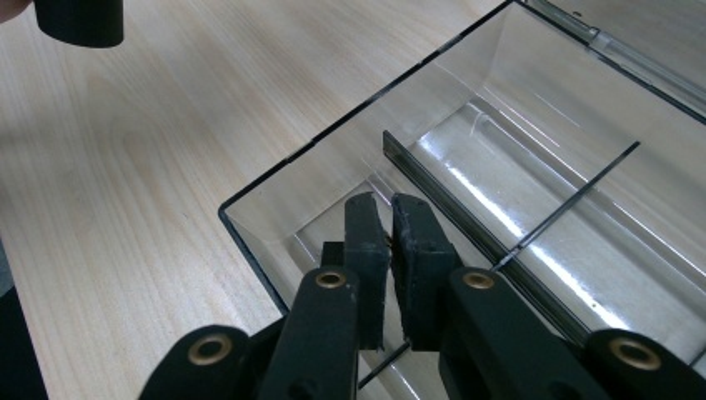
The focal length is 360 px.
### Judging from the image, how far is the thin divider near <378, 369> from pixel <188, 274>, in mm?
85

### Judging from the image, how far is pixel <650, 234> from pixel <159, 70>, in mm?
239

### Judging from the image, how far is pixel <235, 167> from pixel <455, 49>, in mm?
105

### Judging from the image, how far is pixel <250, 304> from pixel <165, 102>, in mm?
118

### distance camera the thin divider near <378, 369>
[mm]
124

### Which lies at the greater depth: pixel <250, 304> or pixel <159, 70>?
pixel <159, 70>

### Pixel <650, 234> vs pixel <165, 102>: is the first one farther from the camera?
no

